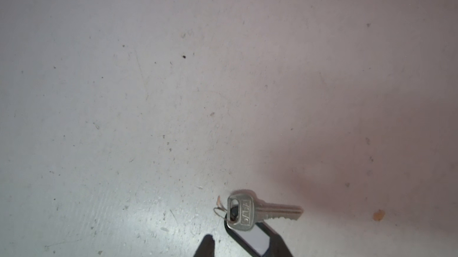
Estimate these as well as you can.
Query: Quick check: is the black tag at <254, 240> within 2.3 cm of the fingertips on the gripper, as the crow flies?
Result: no
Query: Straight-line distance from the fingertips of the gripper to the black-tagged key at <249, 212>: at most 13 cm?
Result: yes
